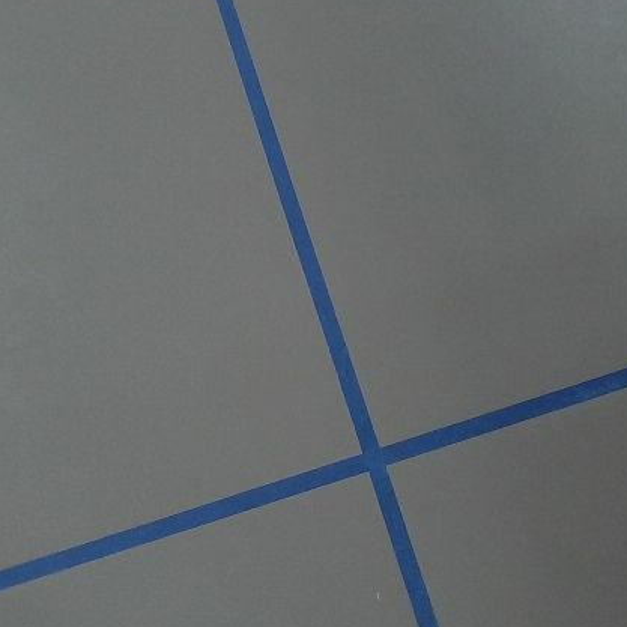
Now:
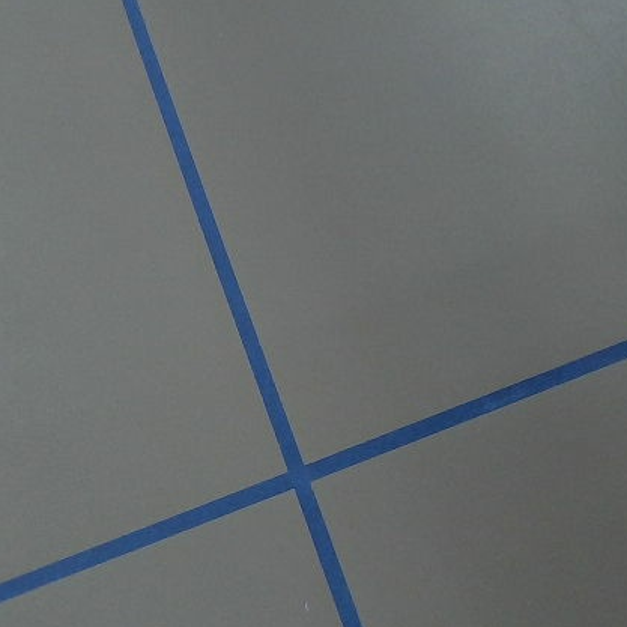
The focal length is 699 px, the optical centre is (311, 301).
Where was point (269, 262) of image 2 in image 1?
[349, 229]
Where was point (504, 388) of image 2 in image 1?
[598, 377]
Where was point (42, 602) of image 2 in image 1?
[100, 574]
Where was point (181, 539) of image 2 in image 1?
[247, 517]
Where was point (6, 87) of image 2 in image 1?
[72, 30]
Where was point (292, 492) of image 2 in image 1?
[366, 475]
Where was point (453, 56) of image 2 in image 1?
[556, 15]
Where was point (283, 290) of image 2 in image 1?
[363, 261]
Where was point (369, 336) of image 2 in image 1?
[454, 313]
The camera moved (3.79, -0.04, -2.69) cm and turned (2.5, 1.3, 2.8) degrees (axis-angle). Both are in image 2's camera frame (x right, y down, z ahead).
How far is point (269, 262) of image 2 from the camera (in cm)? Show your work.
Same point in image 1: (349, 229)
Lens distortion: small
Corrected for the turn = (349, 229) rotated by (-2.5, -1.3, -2.8) degrees = (330, 258)
Disparity in x = 330 - 269 = 61 px
Pixels from centre = 330 - 311 = 19 px
Depth = (focal length · move right - pixels from centre · move ahead) / disparity = (699 · 3.79 - 19 · (-2.69)) / 61 = (2649.21 - (-51.11)) / 61 = 2700.32 / 61 = 44.3 cm
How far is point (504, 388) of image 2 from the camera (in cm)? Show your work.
Same point in image 1: (598, 377)
Lens distortion: small
Corrected for the turn = (598, 377) rotated by (-2.5, -1.3, -2.8) degrees = (585, 393)
Disparity in x = 585 - 504 = 81 px
Pixels from centre = 585 - 311 = 274 px
Depth = (focal length · move right - pixels from centre · move ahead) / disparity = (699 · 3.79 - 274 · (-2.69)) / 81 = (2649.21 - (-737.06)) / 81 = 3386.27 / 81 = 41.8 cm
